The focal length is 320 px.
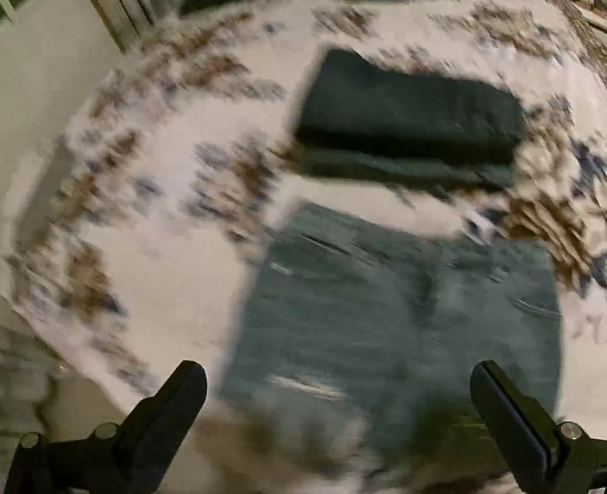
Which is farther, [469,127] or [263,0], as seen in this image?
[263,0]

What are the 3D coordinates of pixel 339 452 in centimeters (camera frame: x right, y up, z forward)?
(3.9, -25.2, 33.5)

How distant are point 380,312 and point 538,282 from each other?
227mm

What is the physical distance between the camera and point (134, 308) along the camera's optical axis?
509mm

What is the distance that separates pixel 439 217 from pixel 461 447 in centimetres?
32.2

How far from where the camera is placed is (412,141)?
0.401 metres

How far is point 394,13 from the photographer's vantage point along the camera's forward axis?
76.6 centimetres

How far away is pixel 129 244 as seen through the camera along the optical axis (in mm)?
575

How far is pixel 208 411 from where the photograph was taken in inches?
15.70

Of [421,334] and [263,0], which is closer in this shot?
[421,334]

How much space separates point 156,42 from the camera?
1.098 m

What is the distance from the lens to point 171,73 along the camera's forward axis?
873mm

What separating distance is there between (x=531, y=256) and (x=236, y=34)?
3.433ft

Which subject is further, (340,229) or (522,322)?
(340,229)

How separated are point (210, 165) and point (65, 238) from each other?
452 mm

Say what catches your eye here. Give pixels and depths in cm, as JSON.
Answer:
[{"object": "bed", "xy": [168, 279], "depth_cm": 51.5}]

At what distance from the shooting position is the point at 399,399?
350 millimetres

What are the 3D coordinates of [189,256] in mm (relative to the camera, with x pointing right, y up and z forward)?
(-195, -14, 522)
